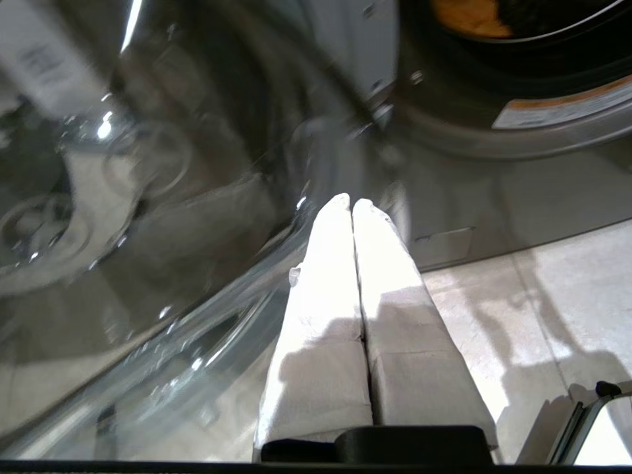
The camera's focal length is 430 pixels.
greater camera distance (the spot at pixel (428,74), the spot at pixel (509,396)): The spot at pixel (509,396).
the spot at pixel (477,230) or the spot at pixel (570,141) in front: The spot at pixel (570,141).
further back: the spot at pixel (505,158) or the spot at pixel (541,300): The spot at pixel (541,300).
